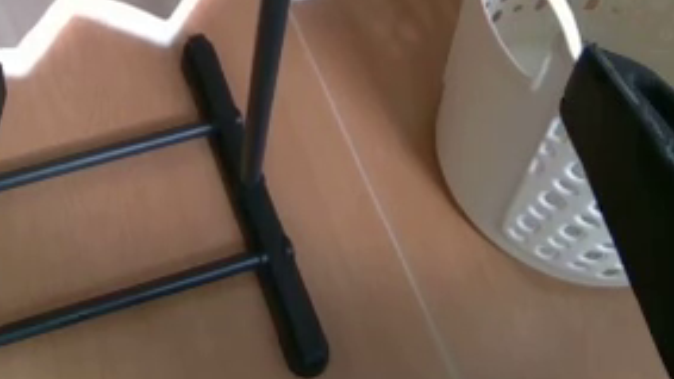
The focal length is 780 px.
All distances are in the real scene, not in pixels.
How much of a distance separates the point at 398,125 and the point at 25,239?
0.443m

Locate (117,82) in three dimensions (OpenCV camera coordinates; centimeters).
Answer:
(-26.1, -12.8, 89.9)

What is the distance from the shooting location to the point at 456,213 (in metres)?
0.894

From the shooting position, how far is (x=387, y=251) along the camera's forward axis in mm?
862

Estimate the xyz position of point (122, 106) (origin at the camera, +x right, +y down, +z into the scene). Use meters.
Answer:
(-0.251, -0.098, 0.886)

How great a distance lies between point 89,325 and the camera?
0.771 metres

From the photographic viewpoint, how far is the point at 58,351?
75.4 centimetres

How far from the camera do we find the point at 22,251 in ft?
2.587

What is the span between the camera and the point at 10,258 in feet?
2.573

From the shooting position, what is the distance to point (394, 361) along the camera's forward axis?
0.809m

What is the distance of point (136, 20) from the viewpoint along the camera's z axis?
931mm

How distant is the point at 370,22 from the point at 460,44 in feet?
0.928

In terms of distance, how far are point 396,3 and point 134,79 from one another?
0.358 meters

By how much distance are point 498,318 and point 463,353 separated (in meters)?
0.056

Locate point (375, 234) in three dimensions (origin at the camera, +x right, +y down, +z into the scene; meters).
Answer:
(0.038, 0.046, 0.868)

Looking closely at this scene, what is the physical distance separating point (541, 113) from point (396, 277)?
276mm

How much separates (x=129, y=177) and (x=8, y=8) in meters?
0.229

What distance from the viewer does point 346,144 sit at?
35.93 inches
